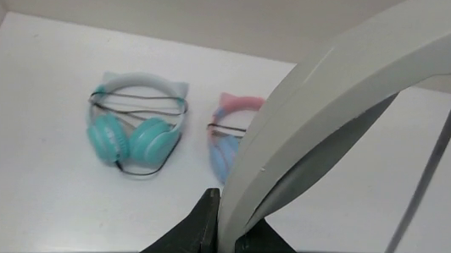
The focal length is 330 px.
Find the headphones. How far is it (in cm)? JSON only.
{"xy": [152, 141], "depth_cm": 57.1}
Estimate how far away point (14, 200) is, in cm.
55.8
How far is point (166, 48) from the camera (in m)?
0.74
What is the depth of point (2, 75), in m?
0.64
